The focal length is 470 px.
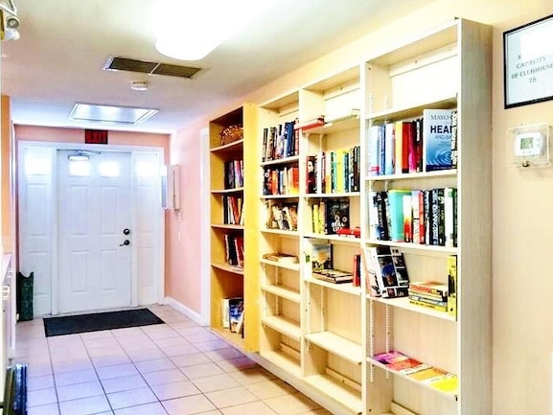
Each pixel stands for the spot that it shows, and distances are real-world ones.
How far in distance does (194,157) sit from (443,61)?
3.65 meters

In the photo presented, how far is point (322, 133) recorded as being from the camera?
310cm

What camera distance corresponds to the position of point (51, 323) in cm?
530

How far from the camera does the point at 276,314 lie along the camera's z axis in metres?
3.70

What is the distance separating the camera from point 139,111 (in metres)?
4.81

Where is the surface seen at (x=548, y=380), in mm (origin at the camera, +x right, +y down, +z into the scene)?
(1047, 664, 1805)

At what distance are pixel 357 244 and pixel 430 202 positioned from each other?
83cm

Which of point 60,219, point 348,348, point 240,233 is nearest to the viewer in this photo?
point 348,348

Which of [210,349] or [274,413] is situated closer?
[274,413]

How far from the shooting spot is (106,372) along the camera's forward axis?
3.74 m

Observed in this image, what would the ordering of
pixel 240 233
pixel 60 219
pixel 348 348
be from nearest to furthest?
pixel 348 348
pixel 240 233
pixel 60 219

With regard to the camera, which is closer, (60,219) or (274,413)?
(274,413)

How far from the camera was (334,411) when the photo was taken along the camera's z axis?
2976 mm

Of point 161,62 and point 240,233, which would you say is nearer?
point 161,62

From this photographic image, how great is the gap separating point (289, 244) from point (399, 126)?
1590 millimetres

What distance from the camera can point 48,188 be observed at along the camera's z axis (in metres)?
5.78

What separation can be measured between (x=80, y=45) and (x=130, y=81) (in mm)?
822

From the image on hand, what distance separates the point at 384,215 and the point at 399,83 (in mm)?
731

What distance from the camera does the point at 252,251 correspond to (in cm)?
358

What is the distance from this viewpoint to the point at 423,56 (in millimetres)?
2370

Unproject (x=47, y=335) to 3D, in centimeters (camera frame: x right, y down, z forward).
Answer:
(-234, 131, 477)

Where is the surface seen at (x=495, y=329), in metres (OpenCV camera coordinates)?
(0.94, 0.52, 2.01)

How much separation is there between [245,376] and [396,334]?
154 centimetres
